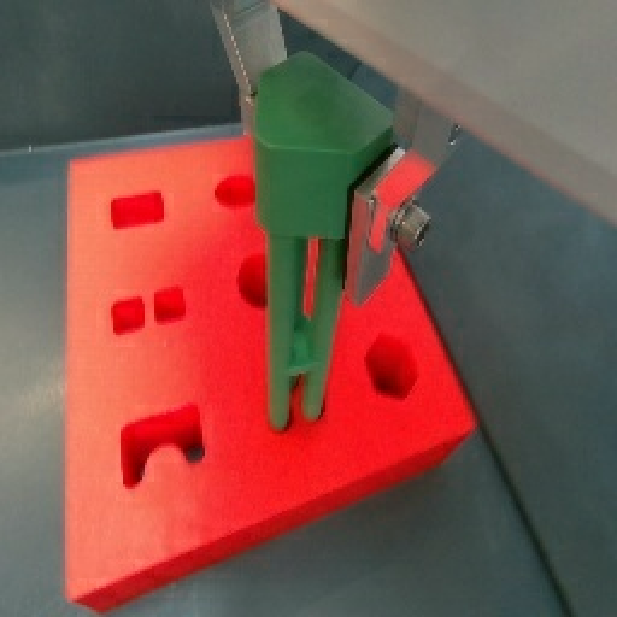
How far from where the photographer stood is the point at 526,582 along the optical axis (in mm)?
244

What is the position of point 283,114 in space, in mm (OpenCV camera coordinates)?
(-6, -45, 115)

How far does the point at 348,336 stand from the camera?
250 millimetres

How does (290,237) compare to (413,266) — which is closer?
(290,237)

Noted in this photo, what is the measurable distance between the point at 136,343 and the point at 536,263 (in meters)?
0.284

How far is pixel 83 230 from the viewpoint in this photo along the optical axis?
256mm

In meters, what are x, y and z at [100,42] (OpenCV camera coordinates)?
(-0.178, -0.177, 0.330)

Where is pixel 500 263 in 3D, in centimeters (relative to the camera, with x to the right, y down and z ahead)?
(15.7, -2.6, 29.6)

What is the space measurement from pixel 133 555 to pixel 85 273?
13.7cm

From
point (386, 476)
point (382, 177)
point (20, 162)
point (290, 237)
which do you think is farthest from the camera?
point (20, 162)

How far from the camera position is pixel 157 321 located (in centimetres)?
24.2

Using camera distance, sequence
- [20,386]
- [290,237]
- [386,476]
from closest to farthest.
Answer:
[290,237], [386,476], [20,386]

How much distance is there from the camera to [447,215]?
33.2 cm

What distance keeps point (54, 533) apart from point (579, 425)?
0.333 metres

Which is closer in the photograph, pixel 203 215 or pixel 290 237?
pixel 290 237

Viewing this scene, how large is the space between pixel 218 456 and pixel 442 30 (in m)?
0.182

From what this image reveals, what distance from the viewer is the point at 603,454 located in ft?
0.777

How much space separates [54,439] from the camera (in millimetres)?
241

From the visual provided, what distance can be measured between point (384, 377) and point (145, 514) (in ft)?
0.552

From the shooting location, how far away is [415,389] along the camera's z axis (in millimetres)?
239

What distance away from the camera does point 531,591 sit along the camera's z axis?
241 mm

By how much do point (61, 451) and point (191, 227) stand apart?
0.456 ft
